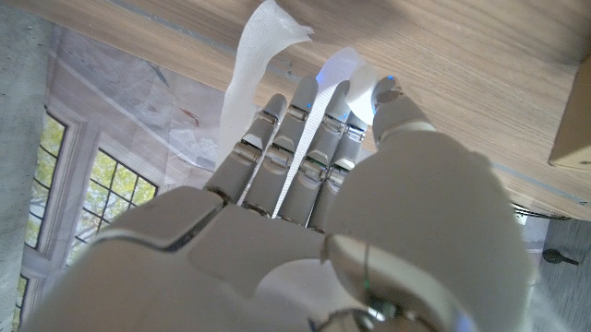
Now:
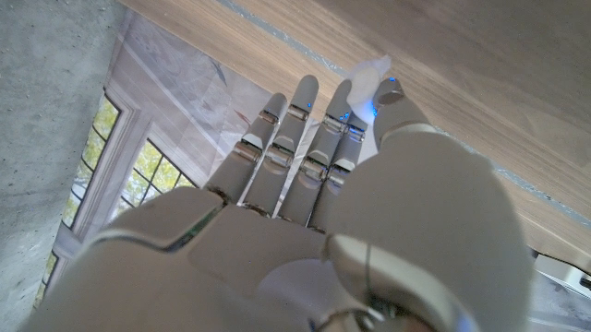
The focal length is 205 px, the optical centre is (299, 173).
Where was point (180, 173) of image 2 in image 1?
[137, 176]
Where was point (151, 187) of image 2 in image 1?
[112, 194]
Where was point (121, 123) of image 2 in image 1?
[69, 137]
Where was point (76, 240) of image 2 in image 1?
[43, 258]
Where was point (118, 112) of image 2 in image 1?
[64, 127]
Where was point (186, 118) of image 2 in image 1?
[133, 123]
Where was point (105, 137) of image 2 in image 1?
[55, 154]
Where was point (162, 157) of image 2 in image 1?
[117, 163]
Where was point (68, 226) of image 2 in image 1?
[33, 246]
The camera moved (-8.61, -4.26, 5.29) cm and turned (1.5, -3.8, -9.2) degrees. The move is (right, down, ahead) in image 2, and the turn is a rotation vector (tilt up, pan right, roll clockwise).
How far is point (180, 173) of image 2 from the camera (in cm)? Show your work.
In image 1: (137, 176)
Lens distortion: small
With the camera's turn undone = (137, 176) rotated by (-1.5, 3.8, 9.2) degrees = (159, 157)
Parallax in x = 159 - 180 = -21 px
Pixels from centre = 159 - 299 = -140 px
Depth = (focal length * move right - pixels from centre * move ahead) / parallax = (205 * (-8.61) - (-140) * 5.29) / (-21) = (-1765.05 - (-740.6)) / (-21) = -1024.45 / (-21) = 48.8 cm
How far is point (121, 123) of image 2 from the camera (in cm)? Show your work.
In image 1: (69, 137)
Lens distortion: small
With the camera's turn undone = (69, 137) rotated by (-1.5, 3.8, 9.2) degrees = (106, 112)
Parallax in x = 106 - 121 = -15 px
Pixels from centre = 106 - 299 = -193 px
Depth = (focal length * move right - pixels from centre * move ahead) / parallax = (205 * (-8.61) - (-193) * 5.29) / (-15) = (-1765.05 - (-1020.97)) / (-15) = -744.08 / (-15) = 49.6 cm
